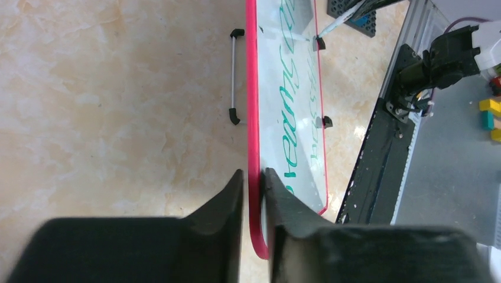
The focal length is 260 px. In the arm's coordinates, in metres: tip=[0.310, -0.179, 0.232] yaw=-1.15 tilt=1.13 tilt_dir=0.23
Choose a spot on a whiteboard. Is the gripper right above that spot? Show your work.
Whiteboard: at (284, 91)
Where the gripper would land: (194, 188)
Offset right in the image ~ 0.035 m
Offset up in the image ~ 0.069 m
Image right, in the arm's axes = (cos(yaw), sin(yaw)) = (cos(-1.15), sin(-1.15)) = (0.408, -0.913)
Image up, in the arm's axes = (-sin(yaw), cos(yaw)) = (0.913, 0.408)
Move = offset right * image right + offset up * image up = 0.035 * (0.408, -0.913) + 0.069 * (0.913, 0.408) = (0.077, -0.004) m
Target = tip + move = (0.310, -0.179) + (0.077, -0.004) = (0.387, -0.183) m
Length of the move = sqrt(0.077**2 + (-0.004)**2) = 0.077 m
Lined up (within 0.02 m)? 0.077 >= 0.02, so no
